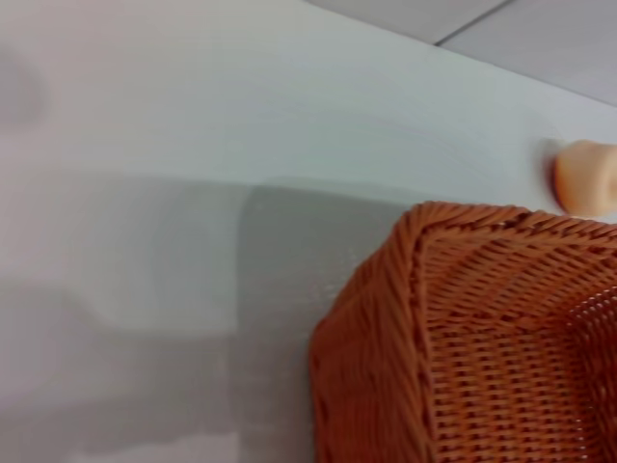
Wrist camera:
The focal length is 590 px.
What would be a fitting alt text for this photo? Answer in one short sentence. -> A reddish-brown woven basket sits on a pale surface, with a small cream and orange object behind it.
Find the depth of the spot at pixel (213, 262). (in cm) -> That's 26.2 centimeters.
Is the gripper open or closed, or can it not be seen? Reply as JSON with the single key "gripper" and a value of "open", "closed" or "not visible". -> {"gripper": "not visible"}
Does the spot at pixel (562, 125) appear deeper in the image than the spot at pixel (308, 222)? True or false? -> True.
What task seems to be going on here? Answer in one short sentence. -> It's not certain, but it may be putting a small object into the woven basket.
Seen from the camera, which is farther off, the point at (584, 177) or the spot at pixel (67, 409)? -> The point at (584, 177) is more distant.
From the point at (584, 177), how far is the spot at pixel (308, 132) in cm? -> 23.1 centimeters or so.
